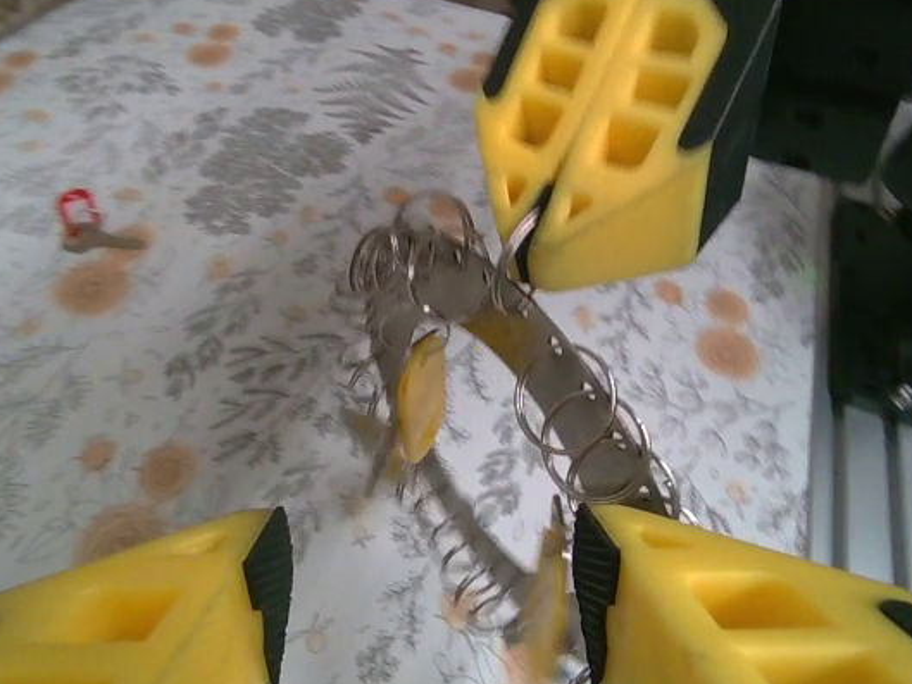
Q: How far does the arm still need to advance before the fingertips are even with the tiny red-headed key near (x=76, y=211)? Measure in centimetres.
A: about 37.0 cm
Q: Left or right of the gripper: the tiny red-headed key near (x=76, y=211)?
A: left
